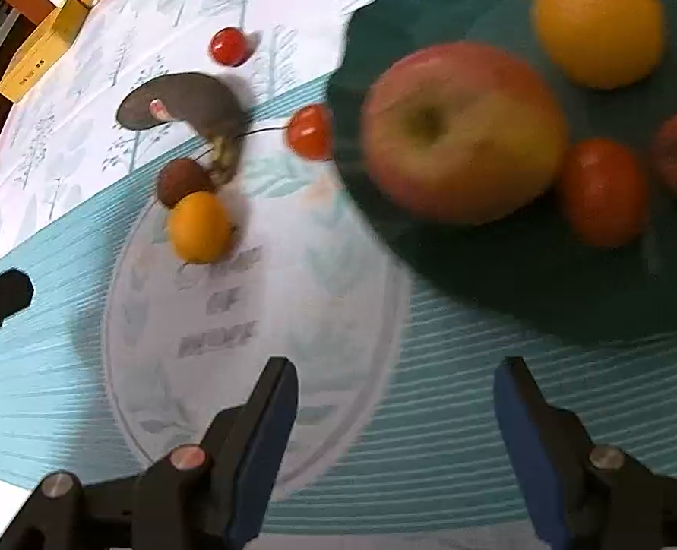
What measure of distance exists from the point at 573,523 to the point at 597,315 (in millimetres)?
78

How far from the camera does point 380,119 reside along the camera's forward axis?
14.3 cm

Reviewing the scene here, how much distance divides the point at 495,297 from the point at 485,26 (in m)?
0.145

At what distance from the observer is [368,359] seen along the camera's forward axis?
0.182 m

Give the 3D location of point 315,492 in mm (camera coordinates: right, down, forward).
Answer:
(-11, 89, 175)

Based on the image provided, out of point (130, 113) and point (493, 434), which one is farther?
point (130, 113)

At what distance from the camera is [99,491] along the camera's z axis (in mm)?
77

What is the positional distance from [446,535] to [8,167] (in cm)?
65.0

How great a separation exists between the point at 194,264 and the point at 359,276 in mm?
89

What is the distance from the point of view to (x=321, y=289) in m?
0.202

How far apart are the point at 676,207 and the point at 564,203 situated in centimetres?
4.5

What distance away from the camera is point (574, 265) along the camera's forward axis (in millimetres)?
140

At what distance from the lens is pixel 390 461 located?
0.165m

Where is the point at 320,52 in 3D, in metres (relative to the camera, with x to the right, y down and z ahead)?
(-0.014, -0.132, 0.255)

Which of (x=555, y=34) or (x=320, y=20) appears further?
(x=320, y=20)

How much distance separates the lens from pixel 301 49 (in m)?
0.265

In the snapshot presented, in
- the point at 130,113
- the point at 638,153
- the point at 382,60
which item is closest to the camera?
the point at 638,153

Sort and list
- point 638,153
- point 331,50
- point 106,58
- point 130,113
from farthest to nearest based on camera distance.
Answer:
point 106,58 → point 130,113 → point 331,50 → point 638,153

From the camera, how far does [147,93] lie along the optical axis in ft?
0.931

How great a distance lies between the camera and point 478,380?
0.158m

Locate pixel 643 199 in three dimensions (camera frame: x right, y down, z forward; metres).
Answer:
(0.097, -0.023, 0.123)

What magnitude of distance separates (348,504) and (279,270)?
109mm

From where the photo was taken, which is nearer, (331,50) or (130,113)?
(331,50)
